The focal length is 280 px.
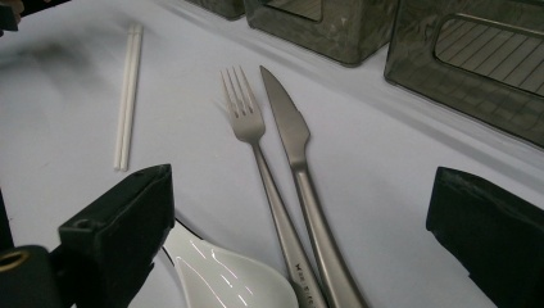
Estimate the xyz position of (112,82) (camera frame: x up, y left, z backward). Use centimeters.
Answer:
(7.2, 16.1, -28.0)

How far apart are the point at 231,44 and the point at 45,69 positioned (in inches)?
8.62

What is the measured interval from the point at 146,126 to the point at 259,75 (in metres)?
0.106

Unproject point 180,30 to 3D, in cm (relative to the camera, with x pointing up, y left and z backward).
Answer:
(15.0, 11.0, -33.6)

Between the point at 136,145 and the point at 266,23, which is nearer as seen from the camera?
the point at 136,145

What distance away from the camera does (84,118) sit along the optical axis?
247 mm

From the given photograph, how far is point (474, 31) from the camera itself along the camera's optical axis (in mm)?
248

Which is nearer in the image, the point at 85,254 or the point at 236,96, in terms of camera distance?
the point at 85,254

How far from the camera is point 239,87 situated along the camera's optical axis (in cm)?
24.3

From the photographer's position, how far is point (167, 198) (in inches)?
3.12

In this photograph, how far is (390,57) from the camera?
0.679ft

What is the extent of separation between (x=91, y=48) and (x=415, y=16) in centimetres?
35.4

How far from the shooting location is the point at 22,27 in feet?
1.371

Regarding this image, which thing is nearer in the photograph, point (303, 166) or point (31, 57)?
point (303, 166)

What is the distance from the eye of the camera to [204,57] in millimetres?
286

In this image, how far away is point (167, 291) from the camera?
0.140 metres

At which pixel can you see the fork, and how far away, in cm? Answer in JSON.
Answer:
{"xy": [257, 154], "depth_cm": 18.9}

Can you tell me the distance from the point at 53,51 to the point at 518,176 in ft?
1.560
